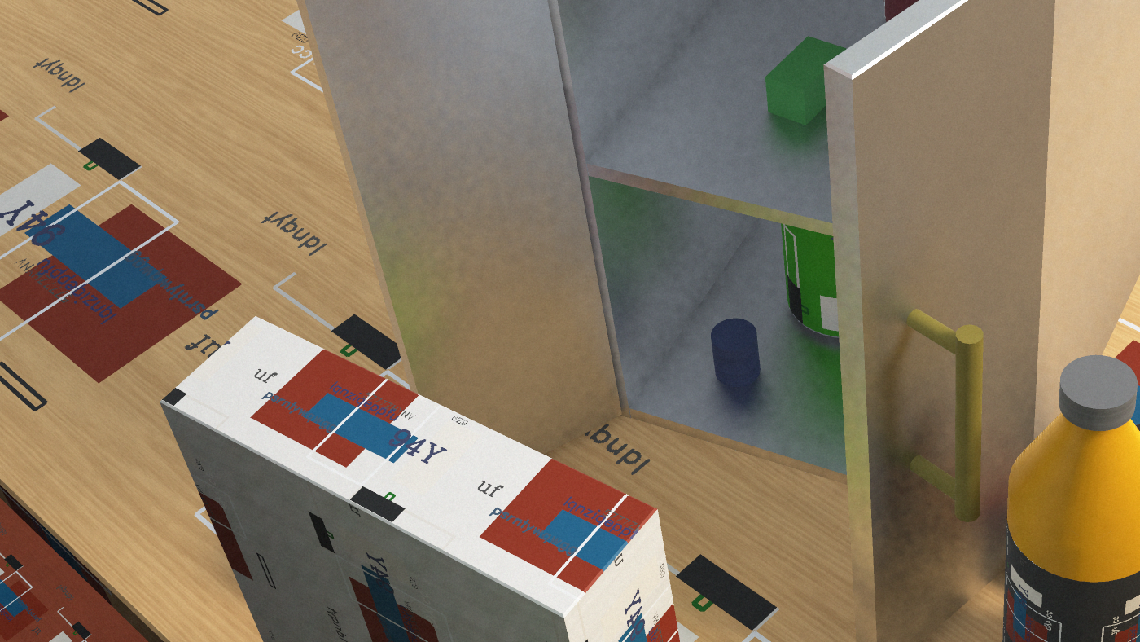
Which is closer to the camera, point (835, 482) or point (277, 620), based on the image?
point (277, 620)

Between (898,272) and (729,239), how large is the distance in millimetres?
388

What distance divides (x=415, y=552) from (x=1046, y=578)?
289 mm

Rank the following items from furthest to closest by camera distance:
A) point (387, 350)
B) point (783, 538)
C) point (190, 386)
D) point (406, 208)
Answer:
point (387, 350), point (783, 538), point (406, 208), point (190, 386)

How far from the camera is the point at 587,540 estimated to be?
2.090ft

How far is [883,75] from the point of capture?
659 millimetres

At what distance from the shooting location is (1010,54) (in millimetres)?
708

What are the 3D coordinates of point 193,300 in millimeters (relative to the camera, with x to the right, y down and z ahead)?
(-243, -13, 1182)

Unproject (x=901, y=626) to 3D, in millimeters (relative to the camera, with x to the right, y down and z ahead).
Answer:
(160, 148, 888)

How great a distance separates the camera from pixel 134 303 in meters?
1.188

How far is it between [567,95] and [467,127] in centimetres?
5.4

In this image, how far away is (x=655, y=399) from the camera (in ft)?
3.443

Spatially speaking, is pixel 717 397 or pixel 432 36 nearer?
pixel 432 36

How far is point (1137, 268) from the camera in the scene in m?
1.064

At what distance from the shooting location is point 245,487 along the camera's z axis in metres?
0.720

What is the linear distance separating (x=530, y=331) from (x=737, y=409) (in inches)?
5.39

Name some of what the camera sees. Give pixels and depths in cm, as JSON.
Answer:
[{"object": "bottle", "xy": [1077, 515], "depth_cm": 75.4}]

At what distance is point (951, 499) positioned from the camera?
85.8cm
